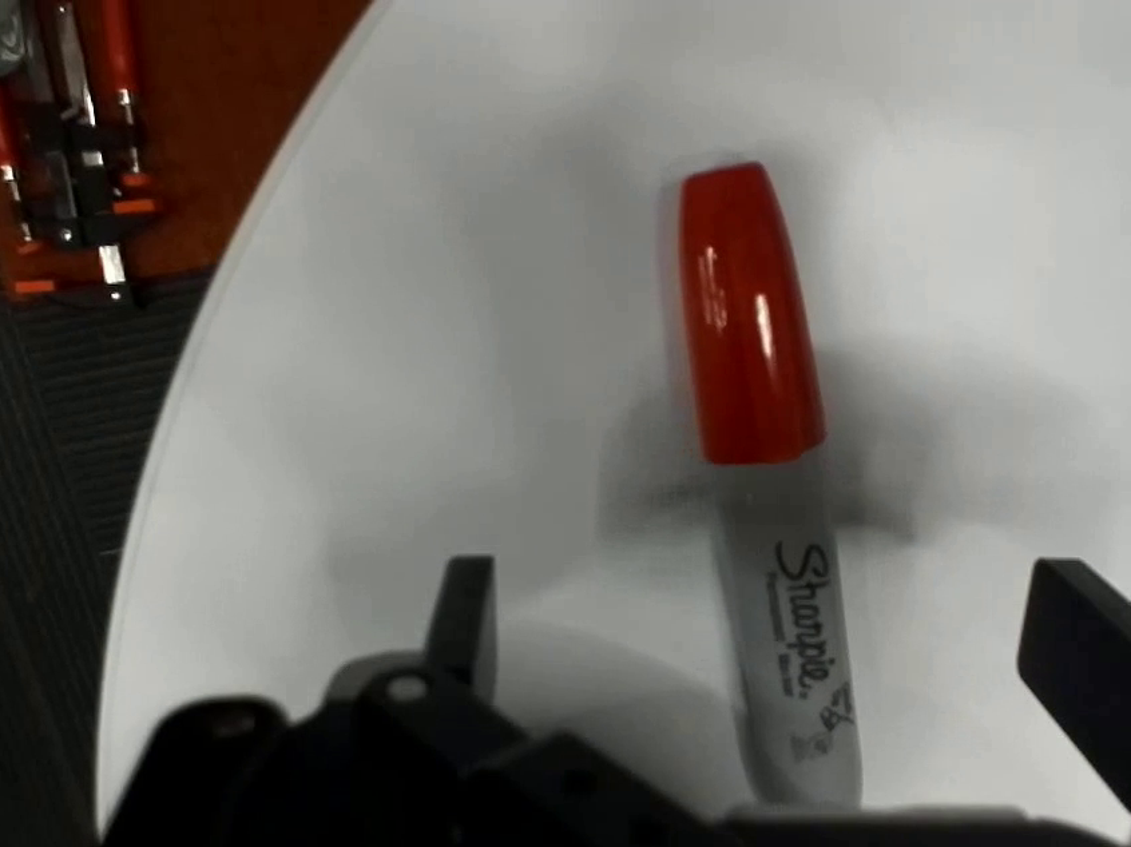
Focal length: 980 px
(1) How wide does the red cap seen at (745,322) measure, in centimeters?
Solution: About 2.0 centimeters across.
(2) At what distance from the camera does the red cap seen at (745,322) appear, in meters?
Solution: Maybe 0.167 meters.
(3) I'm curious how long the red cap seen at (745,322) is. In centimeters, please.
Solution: About 5.1 centimeters.
